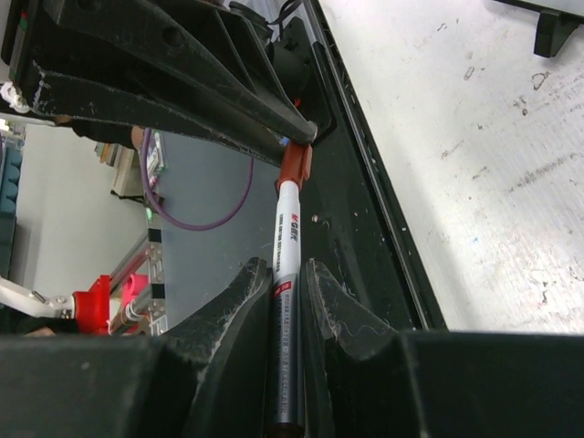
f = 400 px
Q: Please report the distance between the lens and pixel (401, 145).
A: Depth: 38.4 centimetres.
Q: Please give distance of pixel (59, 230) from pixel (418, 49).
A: Best guess: 246.6 centimetres.
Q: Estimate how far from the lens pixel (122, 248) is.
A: Close to 252.3 centimetres.
